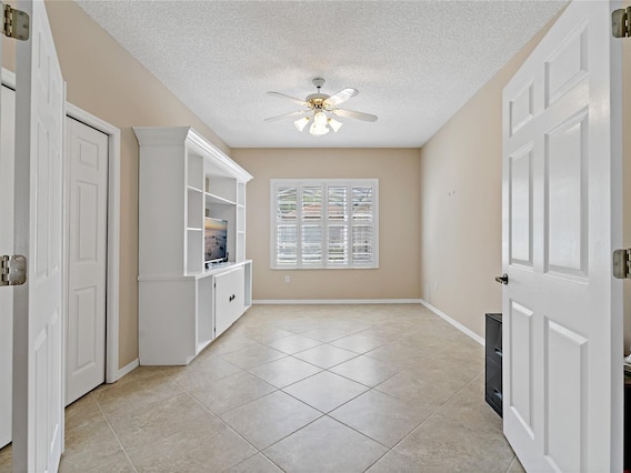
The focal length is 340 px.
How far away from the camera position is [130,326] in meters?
2.97

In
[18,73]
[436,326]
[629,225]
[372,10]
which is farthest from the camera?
[436,326]

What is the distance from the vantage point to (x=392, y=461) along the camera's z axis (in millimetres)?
1688

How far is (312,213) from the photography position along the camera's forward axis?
5.99 meters

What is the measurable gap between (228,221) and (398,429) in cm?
361

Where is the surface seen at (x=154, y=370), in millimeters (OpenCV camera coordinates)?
(-1377, 1153, 2962)

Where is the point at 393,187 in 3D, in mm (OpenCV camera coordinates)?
(1403, -880, 5939)

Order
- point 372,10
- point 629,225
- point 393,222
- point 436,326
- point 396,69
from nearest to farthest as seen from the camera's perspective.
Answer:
1. point 629,225
2. point 372,10
3. point 396,69
4. point 436,326
5. point 393,222

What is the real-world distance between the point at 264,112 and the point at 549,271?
12.4 ft

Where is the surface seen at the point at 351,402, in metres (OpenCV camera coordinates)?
(0.25, 1.14, 2.31)

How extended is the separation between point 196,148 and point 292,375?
230 centimetres

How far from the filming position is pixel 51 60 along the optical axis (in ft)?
4.67

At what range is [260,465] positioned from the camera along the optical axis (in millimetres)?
1676

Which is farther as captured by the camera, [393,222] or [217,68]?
[393,222]

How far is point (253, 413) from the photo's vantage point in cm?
218

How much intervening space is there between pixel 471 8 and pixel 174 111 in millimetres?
3084

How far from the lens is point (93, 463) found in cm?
173

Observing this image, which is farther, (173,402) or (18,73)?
(173,402)

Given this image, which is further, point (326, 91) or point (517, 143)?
point (326, 91)

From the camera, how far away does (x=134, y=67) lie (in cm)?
308

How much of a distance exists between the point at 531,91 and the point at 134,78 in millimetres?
3143

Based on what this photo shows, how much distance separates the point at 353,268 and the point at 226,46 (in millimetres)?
4042

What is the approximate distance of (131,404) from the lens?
2345 millimetres
